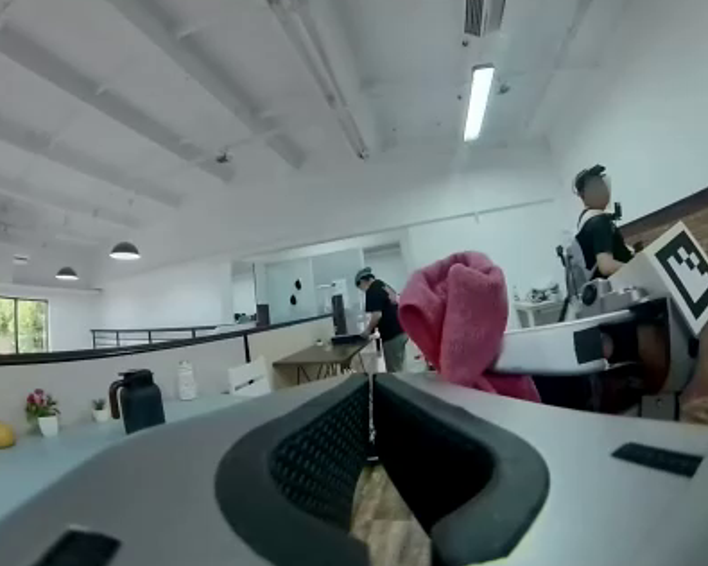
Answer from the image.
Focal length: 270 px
1. Ranking the spot at [198, 97] and the spot at [587, 43] by distance from the camera, which comes out farther?
A: the spot at [198, 97]
B: the spot at [587, 43]
A
2. need distance the spot at [587, 43] to the spot at [250, 162]
A: 0.8 m
B: 1.5 m
C: 2.7 m
D: 5.0 m
D
3. Tell me the distance between the spot at [418, 145] and the spot at [454, 142].
A: 0.6 m
B: 1.1 m
C: 2.0 m
D: 0.3 m
A
4. depth from camera for the spot at [250, 162]
A: 6.1 m
B: 4.2 m
B
5. Compared with the spot at [325, 76], is the spot at [454, 142] farther from the camera?
A: Yes
B: No
A
6. Let me know the depth of the spot at [418, 145].
A: 2.7 m
B: 1.3 m
C: 3.8 m
D: 1.9 m
C
